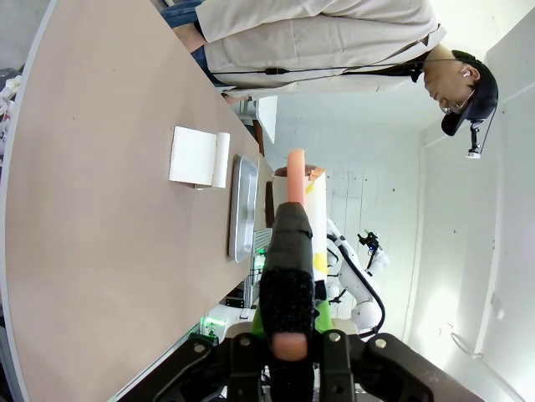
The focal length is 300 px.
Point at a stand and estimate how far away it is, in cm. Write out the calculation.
Location: (196, 157)
Opposite edges: (171, 154), (227, 160)
Apparent span = √((227 − 171)² + (160 − 154)²) = 56 px
Physical span ≈ 10.8 cm
Depth = focal length × physical span / apparent span = 300 × 10.8 / 56 = 57.9 cm
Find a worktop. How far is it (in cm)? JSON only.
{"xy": [84, 209], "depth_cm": 31.2}
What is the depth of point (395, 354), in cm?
8.5
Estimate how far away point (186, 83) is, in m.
0.562
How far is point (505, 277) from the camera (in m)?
1.792
